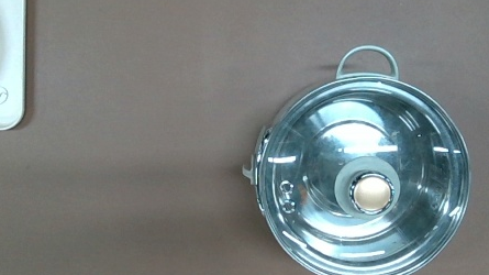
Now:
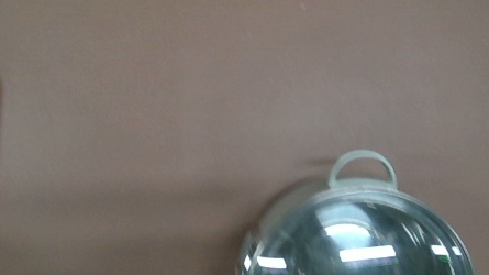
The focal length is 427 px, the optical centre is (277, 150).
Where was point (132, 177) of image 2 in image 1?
[157, 81]
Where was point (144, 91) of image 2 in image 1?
[165, 0]
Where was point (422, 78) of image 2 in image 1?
out of view
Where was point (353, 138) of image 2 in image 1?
[360, 42]
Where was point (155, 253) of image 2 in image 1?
[179, 150]
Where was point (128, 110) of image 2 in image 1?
[151, 18]
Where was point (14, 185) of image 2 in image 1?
[52, 89]
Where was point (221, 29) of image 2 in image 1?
out of view
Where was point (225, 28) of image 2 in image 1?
out of view
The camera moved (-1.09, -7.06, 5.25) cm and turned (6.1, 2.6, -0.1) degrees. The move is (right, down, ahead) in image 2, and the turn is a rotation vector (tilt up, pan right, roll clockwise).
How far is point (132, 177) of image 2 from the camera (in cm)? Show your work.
In image 1: (157, 81)
Lens distortion: small
Corrected for the turn = (157, 81) rotated by (-6.1, -2.6, 0.1) degrees = (137, 126)
Parallax in y = 126 - 177 = -51 px
Pixels from centre = 126 - 150 = -24 px
Depth = (focal length * move down - pixels from centre * move ahead) / parallax = (427 * (-7.06) - (-24) * 5.25) / (-51) = (-3014.62 - (-126)) / (-51) = -2888.62 / (-51) = 56.6 cm
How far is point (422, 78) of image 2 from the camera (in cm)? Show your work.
In image 1: out of view, so can't triangulate
Estimated depth ~ 56.7 cm
